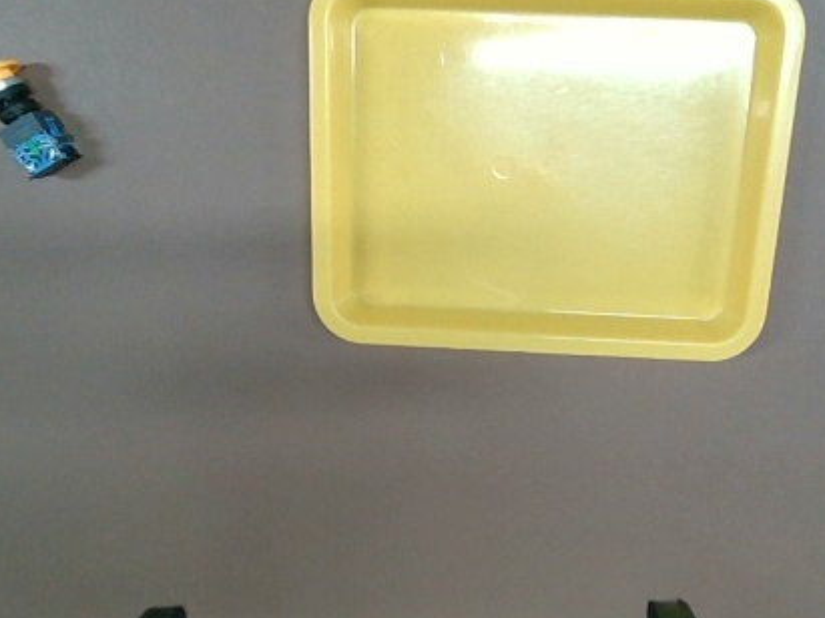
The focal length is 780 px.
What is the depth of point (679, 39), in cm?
53.6
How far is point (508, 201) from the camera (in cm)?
57.4
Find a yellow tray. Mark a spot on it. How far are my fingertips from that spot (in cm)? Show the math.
Where the fingertips would meet: pixel (419, 617), depth ≈ 16.4 cm
Yellow tray: pixel (555, 324), depth ≈ 58.5 cm
Forward = object depth − fingertip depth = 58.5 − 16.4 = 42.1 cm
Right of the fingertips ≈ 7.4 cm
Down from the fingertips ≈ -6.8 cm
Total distance = √(forward² + right² + down²) = √(42.1² + 7.4² + (-6.8)²) = 43.3 cm
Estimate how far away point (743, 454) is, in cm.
61.0
